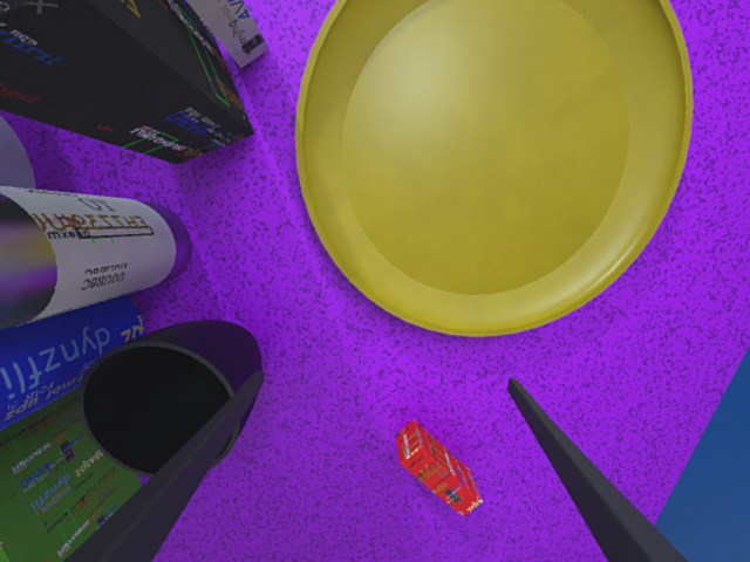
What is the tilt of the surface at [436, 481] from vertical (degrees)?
Approx. 90°.
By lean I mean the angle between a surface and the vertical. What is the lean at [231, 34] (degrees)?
Approx. 0°.
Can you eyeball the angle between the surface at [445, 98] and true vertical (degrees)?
Approx. 90°.
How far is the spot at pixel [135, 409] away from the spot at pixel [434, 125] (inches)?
Approx. 9 inches.
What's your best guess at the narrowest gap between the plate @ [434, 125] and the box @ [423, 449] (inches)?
Approx. 3 inches.
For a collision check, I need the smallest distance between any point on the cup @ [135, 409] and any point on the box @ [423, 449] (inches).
Approx. 4 inches.
